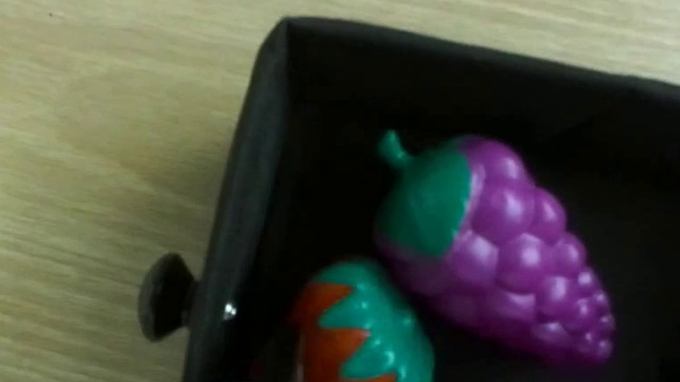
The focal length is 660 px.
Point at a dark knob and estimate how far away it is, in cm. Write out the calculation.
Location: (167, 285)
Endpoints: (152, 340), (179, 256)
Size in the image = sqrt((179 - 152)^2 + (340 - 256)^2) = 88 px
True size ≈ 2.5 cm
Depth = focal length * true size / size in the image = 660 * 2.5 / 88 = 18.8 cm
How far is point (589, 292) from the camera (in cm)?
16.8
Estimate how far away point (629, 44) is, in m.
0.209
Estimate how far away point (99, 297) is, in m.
0.208
